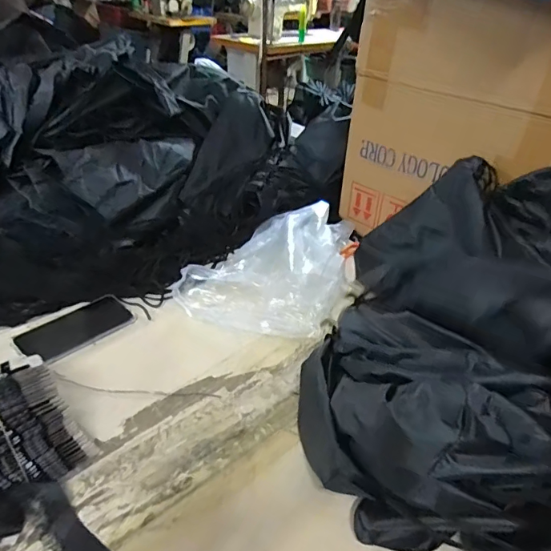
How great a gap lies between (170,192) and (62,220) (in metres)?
0.212

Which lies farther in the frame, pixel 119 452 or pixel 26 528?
pixel 119 452

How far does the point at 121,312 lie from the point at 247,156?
0.516 meters

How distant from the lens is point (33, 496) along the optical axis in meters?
0.444

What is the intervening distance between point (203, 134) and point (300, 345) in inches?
23.75

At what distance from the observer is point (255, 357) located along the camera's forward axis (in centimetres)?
63.0

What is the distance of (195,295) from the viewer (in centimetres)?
71.3

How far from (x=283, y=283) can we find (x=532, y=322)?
379 mm

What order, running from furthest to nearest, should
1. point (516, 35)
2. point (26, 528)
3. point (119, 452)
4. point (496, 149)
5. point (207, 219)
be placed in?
1. point (207, 219)
2. point (496, 149)
3. point (516, 35)
4. point (119, 452)
5. point (26, 528)

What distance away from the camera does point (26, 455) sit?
455 mm

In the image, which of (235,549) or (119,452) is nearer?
(235,549)

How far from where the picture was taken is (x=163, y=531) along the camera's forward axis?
43.9cm

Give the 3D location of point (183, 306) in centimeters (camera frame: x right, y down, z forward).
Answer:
(-13.8, 4.6, 68.9)

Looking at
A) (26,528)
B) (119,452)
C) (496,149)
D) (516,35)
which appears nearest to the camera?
(26,528)

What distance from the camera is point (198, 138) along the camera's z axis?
103.1 centimetres

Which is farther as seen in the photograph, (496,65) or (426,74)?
(426,74)

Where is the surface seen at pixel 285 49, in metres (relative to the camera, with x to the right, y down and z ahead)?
(0.055, -1.250, 2.526)

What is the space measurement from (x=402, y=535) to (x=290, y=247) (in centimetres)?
40.5

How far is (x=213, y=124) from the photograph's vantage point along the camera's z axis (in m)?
1.047

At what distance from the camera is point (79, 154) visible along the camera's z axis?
2.630 feet

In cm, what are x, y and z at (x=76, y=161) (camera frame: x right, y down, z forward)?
(-34.2, -19.6, 78.6)

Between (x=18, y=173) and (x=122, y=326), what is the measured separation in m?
0.388

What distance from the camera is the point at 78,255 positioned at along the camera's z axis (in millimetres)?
739
